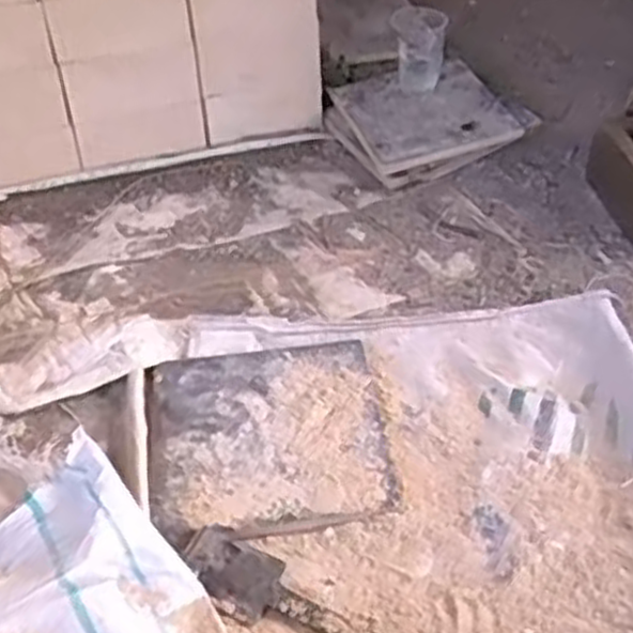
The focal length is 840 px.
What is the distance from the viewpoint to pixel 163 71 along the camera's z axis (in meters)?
1.232

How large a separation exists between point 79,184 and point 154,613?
747 mm

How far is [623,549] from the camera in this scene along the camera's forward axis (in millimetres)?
801

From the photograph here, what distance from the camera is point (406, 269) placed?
44.60 inches

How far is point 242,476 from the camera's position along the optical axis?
86.8 cm

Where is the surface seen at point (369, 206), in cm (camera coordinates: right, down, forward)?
(7.9, -16.5, 125.6)

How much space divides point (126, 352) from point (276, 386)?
0.180 metres

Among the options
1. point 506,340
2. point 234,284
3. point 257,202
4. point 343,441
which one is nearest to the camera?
point 343,441

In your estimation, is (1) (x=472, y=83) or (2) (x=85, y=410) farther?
(1) (x=472, y=83)

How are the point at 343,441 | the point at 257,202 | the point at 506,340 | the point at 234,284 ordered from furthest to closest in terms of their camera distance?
the point at 257,202
the point at 234,284
the point at 506,340
the point at 343,441

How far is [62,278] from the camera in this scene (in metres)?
1.132

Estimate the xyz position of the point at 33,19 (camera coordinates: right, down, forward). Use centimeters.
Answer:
(-37.7, -39.5, 112.5)

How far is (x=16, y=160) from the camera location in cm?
124.3

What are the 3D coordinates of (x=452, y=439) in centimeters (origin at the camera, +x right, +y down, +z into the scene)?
(14.7, 13.3, 90.7)

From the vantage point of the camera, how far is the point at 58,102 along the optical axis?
1.210 metres

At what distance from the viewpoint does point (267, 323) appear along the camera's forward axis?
1.046 m

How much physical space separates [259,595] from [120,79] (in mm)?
780

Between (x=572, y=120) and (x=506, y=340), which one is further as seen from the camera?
(x=572, y=120)

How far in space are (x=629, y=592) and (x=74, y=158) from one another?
3.135 feet

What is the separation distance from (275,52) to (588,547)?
2.740ft

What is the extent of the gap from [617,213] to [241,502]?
0.670 m

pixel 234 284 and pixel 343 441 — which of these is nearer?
pixel 343 441

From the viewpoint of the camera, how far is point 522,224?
1.180 m
